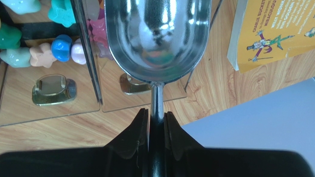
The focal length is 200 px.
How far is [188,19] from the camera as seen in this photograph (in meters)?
0.122

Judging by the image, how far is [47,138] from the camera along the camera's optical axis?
0.338m

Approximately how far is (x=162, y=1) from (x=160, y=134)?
0.078 metres

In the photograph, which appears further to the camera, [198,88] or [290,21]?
[198,88]

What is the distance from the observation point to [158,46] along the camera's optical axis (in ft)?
0.408

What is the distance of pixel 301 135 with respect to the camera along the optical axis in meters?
0.426

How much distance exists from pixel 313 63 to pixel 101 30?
0.381 meters

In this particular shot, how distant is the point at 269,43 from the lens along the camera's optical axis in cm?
23.2

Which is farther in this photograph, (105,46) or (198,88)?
(198,88)

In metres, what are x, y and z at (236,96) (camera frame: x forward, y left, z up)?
(0.385, -0.157, -0.015)

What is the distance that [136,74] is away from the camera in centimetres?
12.0

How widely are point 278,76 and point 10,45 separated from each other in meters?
0.399

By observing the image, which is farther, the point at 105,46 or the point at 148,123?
the point at 105,46

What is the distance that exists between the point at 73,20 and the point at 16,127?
0.226 metres

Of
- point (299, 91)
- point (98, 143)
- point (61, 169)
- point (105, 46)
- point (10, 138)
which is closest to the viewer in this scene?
point (61, 169)

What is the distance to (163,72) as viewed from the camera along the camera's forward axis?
123 millimetres

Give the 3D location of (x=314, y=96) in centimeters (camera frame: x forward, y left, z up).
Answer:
(45.2, -37.1, -1.8)

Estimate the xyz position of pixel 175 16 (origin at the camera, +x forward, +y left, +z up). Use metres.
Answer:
(0.120, -0.011, 0.045)

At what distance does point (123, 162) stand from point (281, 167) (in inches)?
1.17

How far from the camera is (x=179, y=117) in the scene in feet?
1.334

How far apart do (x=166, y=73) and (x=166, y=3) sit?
4.2cm

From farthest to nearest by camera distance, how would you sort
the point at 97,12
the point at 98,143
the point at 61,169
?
the point at 98,143, the point at 97,12, the point at 61,169

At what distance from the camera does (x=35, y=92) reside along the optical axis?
0.567 ft
